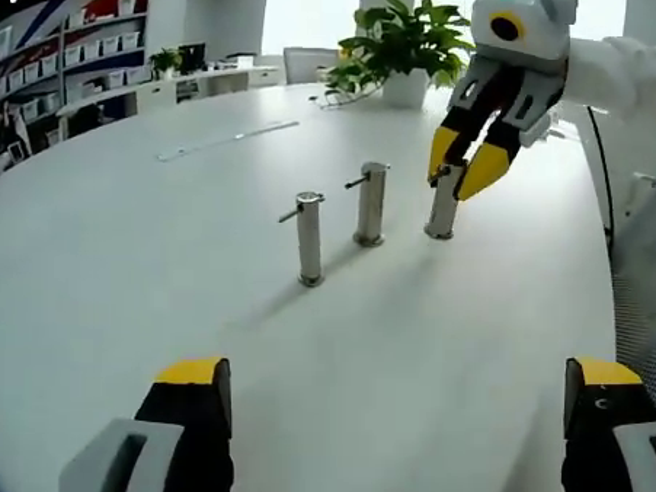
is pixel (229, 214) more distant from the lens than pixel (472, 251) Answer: yes
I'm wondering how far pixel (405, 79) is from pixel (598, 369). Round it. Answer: approx. 0.87 m
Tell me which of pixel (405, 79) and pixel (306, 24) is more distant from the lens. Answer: pixel (306, 24)
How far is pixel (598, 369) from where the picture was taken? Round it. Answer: approx. 0.07 m
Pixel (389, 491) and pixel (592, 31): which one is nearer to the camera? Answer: pixel (389, 491)
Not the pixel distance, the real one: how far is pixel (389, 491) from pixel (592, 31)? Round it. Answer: approx. 2.66 m
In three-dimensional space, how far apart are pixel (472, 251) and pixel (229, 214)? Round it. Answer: approx. 0.23 m
